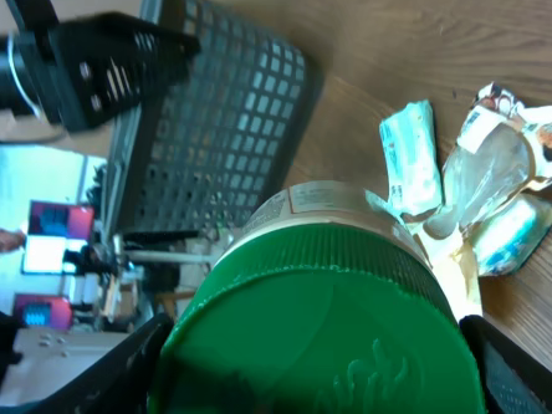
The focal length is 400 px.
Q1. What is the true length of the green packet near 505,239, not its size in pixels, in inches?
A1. Maybe 2.9 in.

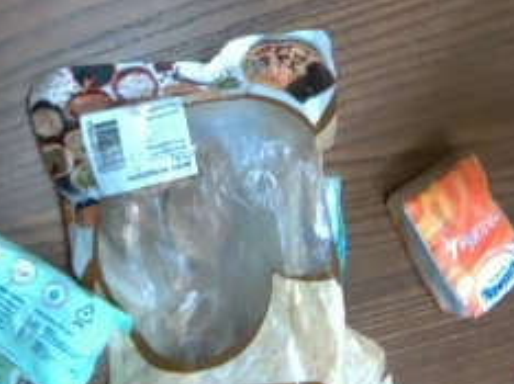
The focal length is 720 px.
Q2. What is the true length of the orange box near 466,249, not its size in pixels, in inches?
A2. Maybe 3.0 in.

